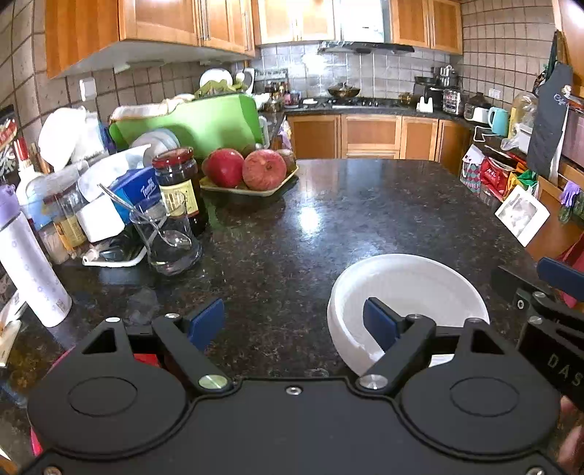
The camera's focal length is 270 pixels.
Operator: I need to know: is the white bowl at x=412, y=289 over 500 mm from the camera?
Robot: no
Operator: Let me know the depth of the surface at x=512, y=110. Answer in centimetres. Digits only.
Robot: 133.4
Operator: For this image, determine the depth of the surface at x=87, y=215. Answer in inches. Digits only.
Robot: 12.4
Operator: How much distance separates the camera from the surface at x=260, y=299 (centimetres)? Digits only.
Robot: 28.8
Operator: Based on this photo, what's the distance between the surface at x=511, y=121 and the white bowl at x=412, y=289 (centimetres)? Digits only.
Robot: 208.2
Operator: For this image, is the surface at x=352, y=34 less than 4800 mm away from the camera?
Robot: yes
